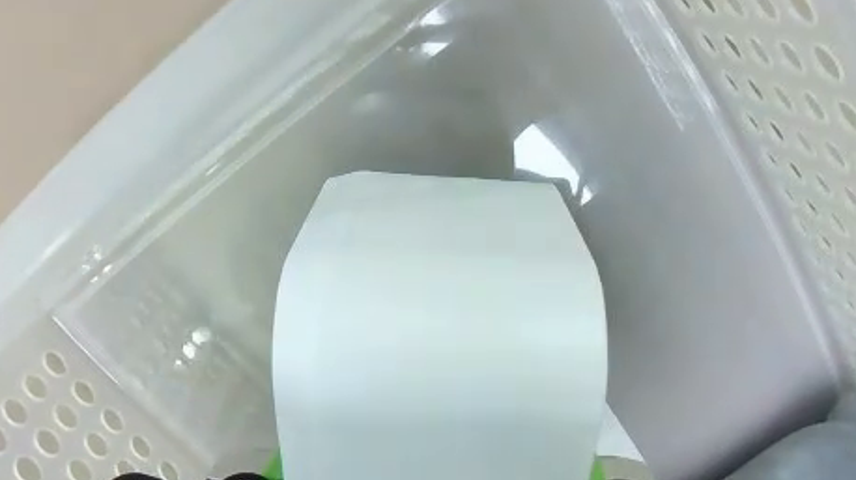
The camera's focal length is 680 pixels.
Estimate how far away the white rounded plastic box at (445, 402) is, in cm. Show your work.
Actual size ≈ 4.3 cm
Endpoints: (275, 402), (604, 402)
Apparent size = 604 - 275 = 329 px
Depth = focal length · actual size / apparent size = 680 · 4.3 / 329 = 8.9 cm
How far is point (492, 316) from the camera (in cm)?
8.4
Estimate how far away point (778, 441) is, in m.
0.180
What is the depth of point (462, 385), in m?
0.083
